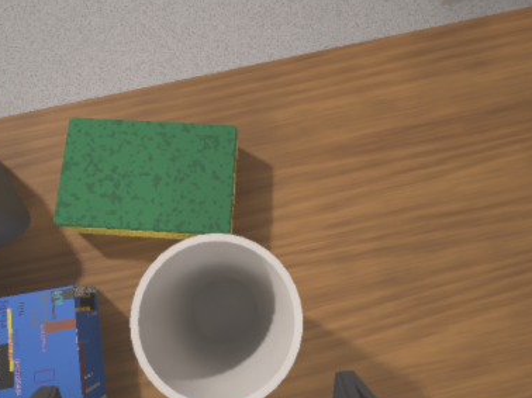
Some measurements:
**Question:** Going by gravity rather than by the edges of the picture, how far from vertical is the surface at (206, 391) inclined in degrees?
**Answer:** 5 deg

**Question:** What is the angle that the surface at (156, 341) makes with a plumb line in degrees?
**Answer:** 5 deg

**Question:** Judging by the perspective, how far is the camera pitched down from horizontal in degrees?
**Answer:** 76 deg

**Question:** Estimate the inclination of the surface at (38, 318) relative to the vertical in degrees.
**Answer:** 90 deg

